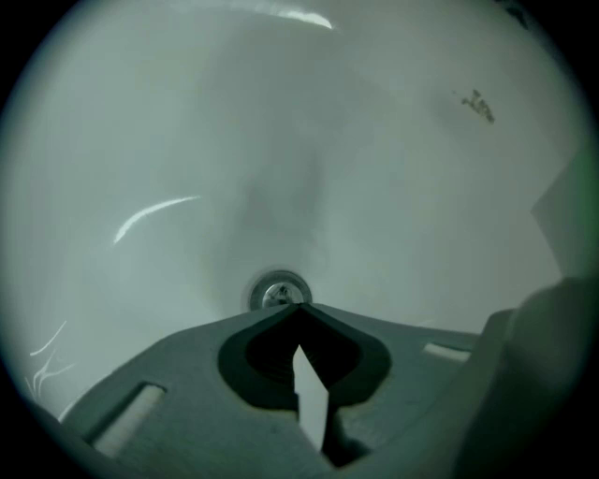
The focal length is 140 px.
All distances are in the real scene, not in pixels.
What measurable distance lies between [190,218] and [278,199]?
104 millimetres

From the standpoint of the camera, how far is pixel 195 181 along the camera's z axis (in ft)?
0.436

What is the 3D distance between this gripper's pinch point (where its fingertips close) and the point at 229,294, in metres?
0.101

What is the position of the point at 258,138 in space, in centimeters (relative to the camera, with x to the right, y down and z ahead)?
(-5.0, -11.9, 14.6)

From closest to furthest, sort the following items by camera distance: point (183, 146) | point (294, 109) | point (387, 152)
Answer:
point (183, 146) → point (294, 109) → point (387, 152)

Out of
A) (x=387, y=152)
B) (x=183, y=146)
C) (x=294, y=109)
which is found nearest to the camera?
(x=183, y=146)

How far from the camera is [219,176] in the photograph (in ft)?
0.459

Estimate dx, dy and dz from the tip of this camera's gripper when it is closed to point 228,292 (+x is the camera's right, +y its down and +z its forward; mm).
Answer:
(-92, 11, 40)

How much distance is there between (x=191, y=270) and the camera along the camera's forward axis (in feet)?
0.452

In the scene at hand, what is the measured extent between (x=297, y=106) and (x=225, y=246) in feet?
0.667

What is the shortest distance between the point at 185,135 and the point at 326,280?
0.851 feet

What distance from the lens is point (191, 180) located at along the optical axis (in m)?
0.131

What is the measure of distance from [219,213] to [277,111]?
0.491 ft

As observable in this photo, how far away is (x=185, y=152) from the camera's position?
4.96 inches

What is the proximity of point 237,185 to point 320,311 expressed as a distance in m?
0.149

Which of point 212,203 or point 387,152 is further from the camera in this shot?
point 387,152

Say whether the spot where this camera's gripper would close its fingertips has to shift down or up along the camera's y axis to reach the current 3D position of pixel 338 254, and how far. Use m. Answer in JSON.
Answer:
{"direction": "up", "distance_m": 0.031}

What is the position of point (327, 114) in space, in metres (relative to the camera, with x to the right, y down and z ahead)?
(0.038, -0.175, 0.161)

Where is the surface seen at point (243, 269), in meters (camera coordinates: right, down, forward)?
(-0.065, 0.037, 0.153)

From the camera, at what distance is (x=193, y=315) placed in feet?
0.456

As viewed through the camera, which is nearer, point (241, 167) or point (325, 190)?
point (241, 167)

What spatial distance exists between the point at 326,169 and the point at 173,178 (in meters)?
0.187

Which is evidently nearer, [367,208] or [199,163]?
[199,163]

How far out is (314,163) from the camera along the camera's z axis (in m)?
0.164

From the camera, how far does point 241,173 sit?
5.73 inches

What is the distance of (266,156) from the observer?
0.493ft

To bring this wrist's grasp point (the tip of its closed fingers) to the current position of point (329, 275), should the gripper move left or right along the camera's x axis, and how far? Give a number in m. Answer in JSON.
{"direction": "right", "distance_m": 0.030}
